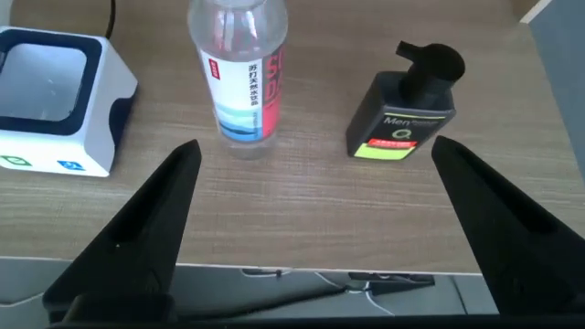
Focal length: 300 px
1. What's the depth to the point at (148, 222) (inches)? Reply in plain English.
The z-distance from the camera to the point at (148, 222) is 3.2 inches.
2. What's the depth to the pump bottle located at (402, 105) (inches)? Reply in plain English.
The z-distance from the camera to the pump bottle located at (402, 105) is 8.9 inches.
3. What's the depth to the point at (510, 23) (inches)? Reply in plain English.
The z-distance from the camera to the point at (510, 23) is 16.7 inches.
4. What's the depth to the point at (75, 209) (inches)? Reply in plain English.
The z-distance from the camera to the point at (75, 209) is 10.8 inches.
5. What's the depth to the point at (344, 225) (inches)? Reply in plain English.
The z-distance from the camera to the point at (344, 225) is 12.1 inches.
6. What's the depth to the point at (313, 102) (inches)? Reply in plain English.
The z-distance from the camera to the point at (313, 102) is 14.0 inches.
